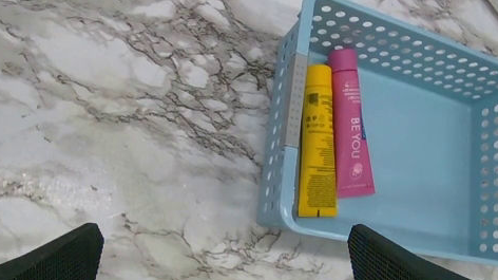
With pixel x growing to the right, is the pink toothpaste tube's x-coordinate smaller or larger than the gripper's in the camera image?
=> larger
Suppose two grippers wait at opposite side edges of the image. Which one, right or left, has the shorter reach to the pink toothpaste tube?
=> right
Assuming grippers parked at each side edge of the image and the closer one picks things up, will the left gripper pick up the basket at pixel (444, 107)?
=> no
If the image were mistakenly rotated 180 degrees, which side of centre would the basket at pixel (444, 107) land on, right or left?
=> left
